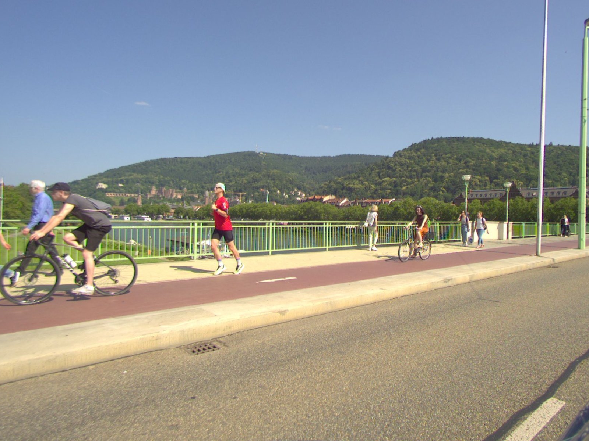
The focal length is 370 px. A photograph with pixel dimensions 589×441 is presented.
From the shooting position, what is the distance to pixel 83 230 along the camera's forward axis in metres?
5.74

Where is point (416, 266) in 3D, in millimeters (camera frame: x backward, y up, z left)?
(-9558, -1188, -3225)

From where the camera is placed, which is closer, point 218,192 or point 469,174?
point 218,192

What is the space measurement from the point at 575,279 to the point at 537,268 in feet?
7.25

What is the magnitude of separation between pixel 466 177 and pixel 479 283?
12.1m

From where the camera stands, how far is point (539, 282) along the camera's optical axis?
8.68m

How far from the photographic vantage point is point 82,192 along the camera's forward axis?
18.3 ft

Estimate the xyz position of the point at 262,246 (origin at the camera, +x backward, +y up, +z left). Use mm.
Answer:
(-11145, -745, 969)

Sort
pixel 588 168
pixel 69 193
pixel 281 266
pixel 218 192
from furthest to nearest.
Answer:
pixel 588 168, pixel 281 266, pixel 218 192, pixel 69 193

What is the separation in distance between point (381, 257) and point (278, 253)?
3283mm

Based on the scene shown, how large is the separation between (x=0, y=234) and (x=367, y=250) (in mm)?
10270

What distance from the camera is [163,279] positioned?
23.6 feet

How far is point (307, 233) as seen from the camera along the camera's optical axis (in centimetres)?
1245

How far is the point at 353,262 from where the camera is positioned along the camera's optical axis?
1018cm

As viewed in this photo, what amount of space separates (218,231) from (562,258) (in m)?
12.8

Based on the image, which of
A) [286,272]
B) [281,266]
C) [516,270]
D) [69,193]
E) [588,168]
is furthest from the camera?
[588,168]

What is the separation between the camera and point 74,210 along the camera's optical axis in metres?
5.38

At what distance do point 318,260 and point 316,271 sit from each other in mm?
2027

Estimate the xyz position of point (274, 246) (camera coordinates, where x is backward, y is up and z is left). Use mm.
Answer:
(-11629, -790, 628)

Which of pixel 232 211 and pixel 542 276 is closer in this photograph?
pixel 232 211

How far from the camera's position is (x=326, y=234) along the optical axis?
42.3 ft

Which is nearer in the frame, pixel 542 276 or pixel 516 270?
pixel 542 276

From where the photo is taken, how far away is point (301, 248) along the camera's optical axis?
12.3m
